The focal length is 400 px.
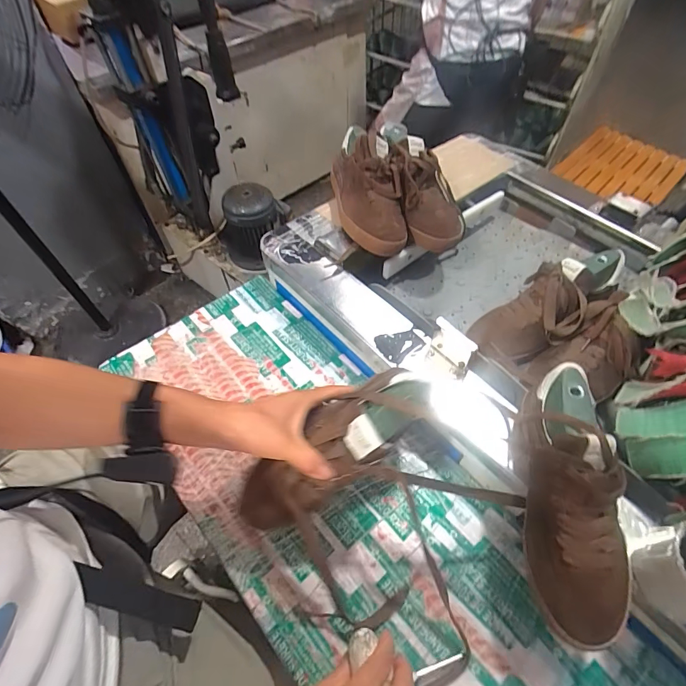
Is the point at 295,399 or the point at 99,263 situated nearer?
the point at 295,399

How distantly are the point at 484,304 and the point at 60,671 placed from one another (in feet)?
2.29

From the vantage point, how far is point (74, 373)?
0.40 m

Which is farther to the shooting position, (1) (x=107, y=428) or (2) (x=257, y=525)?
(2) (x=257, y=525)

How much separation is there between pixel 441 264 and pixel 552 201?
26.6 centimetres

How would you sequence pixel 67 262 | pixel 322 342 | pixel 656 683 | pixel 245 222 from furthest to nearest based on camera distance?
1. pixel 67 262
2. pixel 245 222
3. pixel 322 342
4. pixel 656 683

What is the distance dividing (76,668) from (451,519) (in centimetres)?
41.7

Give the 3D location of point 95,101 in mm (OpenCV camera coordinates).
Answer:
(-762, -741, 1308)

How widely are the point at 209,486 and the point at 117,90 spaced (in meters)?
1.09

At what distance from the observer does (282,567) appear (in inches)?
18.85

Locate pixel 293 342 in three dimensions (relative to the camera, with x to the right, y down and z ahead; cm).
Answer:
(-8.3, 0.1, 68.4)

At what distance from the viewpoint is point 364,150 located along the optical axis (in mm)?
692

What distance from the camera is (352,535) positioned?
496mm

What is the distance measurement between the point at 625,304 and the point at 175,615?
25.48 inches

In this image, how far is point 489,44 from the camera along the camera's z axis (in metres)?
1.13

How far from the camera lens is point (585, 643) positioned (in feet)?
1.10

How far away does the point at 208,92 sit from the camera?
1137 millimetres

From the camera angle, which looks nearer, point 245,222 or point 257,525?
point 257,525

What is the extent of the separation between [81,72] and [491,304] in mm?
1369

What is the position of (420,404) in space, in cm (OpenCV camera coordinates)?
(8.3, 6.7, 42.2)

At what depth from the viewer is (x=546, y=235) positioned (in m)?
0.77

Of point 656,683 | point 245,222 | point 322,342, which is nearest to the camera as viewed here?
point 656,683

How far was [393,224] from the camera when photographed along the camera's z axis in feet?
2.10
